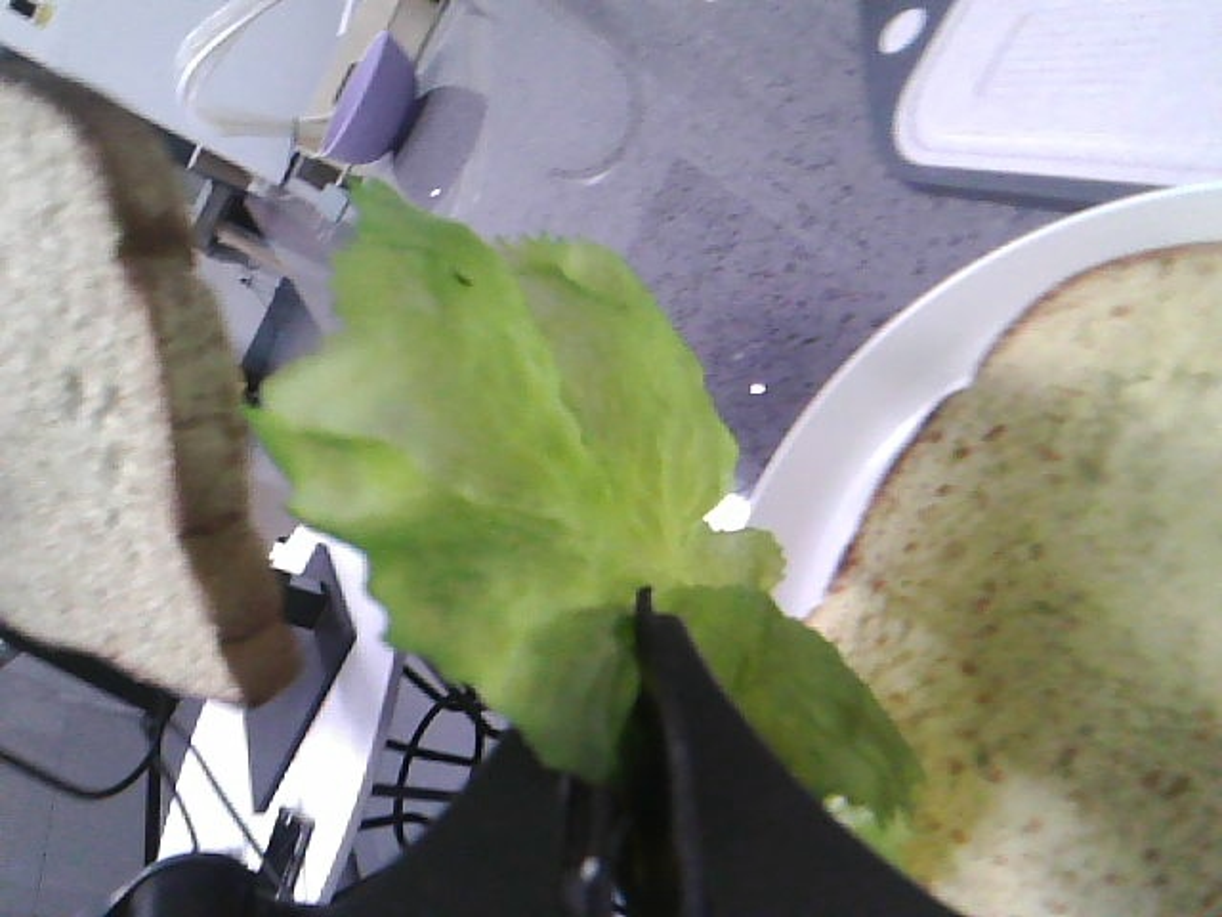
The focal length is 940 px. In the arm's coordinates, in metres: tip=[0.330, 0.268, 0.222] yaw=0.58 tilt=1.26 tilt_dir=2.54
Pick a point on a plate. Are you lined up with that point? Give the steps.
Plate: pixel (812, 495)
Going straight down, the gripper lands at: (1006, 831)
Offset right in the picture ≈ -0.036 m
Offset up in the picture ≈ 0.097 m
Picture right, in the arm's axes = (cos(yaw), sin(yaw)) = (cos(0.58), sin(0.58)) = (0.836, 0.548)
Picture up, in the arm's axes = (-sin(yaw), cos(yaw)) = (-0.548, 0.836)
Move = offset right × picture right + offset up × picture up = -0.036 × (0.836, 0.548) + 0.097 × (-0.548, 0.836) = (-0.083, 0.061) m
Goal = tip + move = (0.330, 0.268) + (-0.083, 0.061) = (0.247, 0.329) m
Length of the move = √((-0.083)² + 0.061²) = 0.103 m
Lined up (within 0.02 m)? 0.103 ≥ 0.02, so no
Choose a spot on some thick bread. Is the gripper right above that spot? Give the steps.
Thick bread: pixel (134, 562)
Going straight down, the gripper lands at: (1006, 831)
Offset right in the picture ≈ -0.114 m
Offset up in the picture ≈ 0.061 m
Picture right, in the arm's axes = (cos(yaw), sin(yaw)) = (cos(0.58), sin(0.58)) = (0.836, 0.548)
Picture up, in the arm's axes = (-sin(yaw), cos(yaw)) = (-0.548, 0.836)
Move = offset right × picture right + offset up × picture up = -0.114 × (0.836, 0.548) + 0.061 × (-0.548, 0.836) = (-0.129, -0.011) m
Goal = tip + move = (0.330, 0.268) + (-0.129, -0.011) = (0.201, 0.257) m
Length of the move = √((-0.129)² + (-0.011)²) = 0.129 m
Lined up (within 0.02 m)? 0.129 ≥ 0.02, so no
